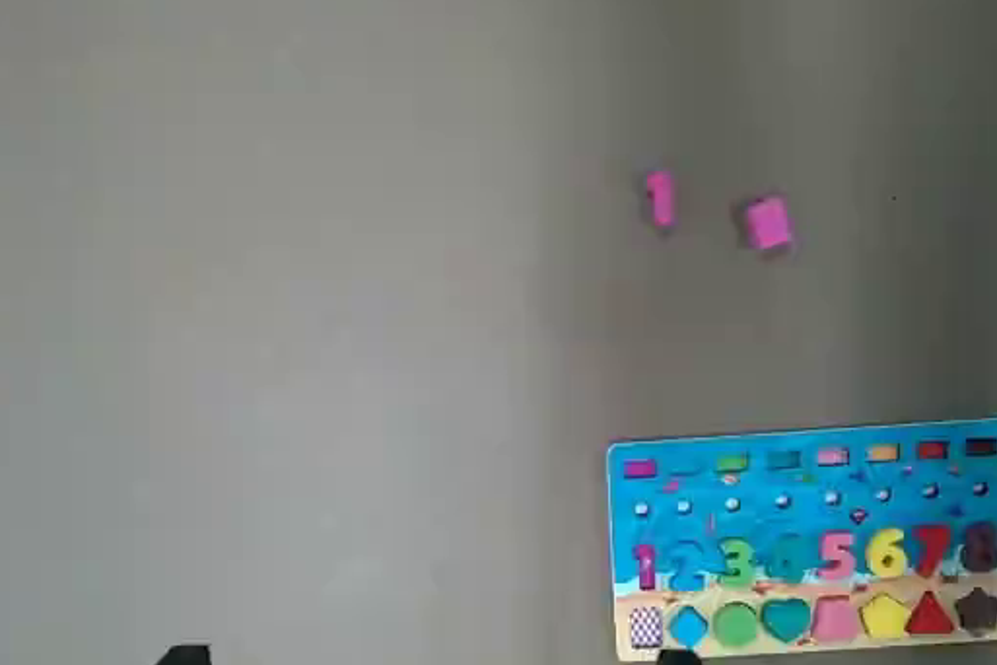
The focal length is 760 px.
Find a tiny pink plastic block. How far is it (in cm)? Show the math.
Position in the image: (768, 224)
Edges: (763, 199), (771, 249)
Apparent size = √((771 − 763)² + (249 − 199)²) = 51 px
True size ≈ 3.6 cm
Distance = focal length × true size / apparent size = 760 × 3.6 / 51 = 53.6 cm
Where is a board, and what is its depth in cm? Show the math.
Position in the image: (945, 531)
Edges: (850, 429), (863, 646)
Apparent size = √((863 − 850)² + (646 − 429)²) = 217 px
True size ≈ 17.7 cm
Distance = focal length × true size / apparent size = 760 × 17.7 / 217 = 62.0 cm
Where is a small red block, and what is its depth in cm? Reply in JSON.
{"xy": [928, 619], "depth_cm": 59.6}
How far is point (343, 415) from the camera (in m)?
0.587
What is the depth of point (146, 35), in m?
0.549
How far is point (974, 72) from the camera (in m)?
0.538
